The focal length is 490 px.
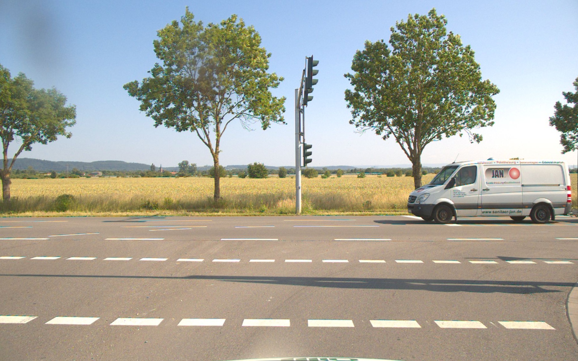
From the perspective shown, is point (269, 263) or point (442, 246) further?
point (442, 246)

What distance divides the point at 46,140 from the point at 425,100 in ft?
91.3

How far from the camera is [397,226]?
53.7ft

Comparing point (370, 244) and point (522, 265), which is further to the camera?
point (370, 244)

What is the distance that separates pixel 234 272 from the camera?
26.4 feet

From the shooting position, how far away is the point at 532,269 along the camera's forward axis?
828 centimetres

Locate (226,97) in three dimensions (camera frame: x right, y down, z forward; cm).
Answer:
(-485, -547, 3505)

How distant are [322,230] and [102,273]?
8396 millimetres

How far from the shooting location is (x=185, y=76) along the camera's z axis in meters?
31.5

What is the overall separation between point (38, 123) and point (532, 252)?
31.5m

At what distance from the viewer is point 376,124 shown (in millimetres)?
32965

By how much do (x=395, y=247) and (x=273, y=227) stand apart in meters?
5.86

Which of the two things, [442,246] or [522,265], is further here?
[442,246]

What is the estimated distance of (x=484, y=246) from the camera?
36.7 feet

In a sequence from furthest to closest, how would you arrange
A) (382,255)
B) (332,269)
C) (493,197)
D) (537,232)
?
(493,197) → (537,232) → (382,255) → (332,269)

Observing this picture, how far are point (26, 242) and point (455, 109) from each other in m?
31.5

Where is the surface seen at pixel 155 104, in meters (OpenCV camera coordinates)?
(-9.64, -4.85, 33.86)

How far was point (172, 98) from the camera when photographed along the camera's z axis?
1358 inches

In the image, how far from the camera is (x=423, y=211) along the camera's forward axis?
1813 centimetres

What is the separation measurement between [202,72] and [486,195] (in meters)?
18.8

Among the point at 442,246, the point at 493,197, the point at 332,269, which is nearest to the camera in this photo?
the point at 332,269

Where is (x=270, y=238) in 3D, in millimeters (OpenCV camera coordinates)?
(-613, 1542, 12886)

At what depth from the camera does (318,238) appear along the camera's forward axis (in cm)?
1301
